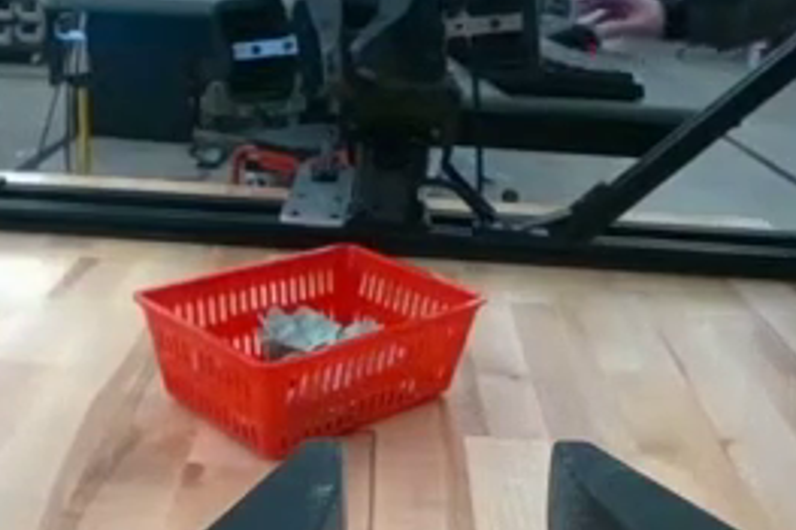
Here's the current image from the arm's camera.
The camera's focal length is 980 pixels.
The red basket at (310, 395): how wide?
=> approx. 15.4 cm
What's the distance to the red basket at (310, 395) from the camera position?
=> approx. 43.5 cm
